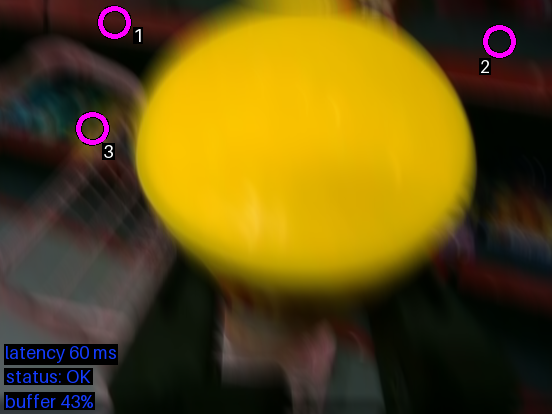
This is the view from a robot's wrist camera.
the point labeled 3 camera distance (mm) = 1078
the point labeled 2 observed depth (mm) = 530
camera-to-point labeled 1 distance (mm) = 681
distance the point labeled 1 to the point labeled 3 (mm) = 477
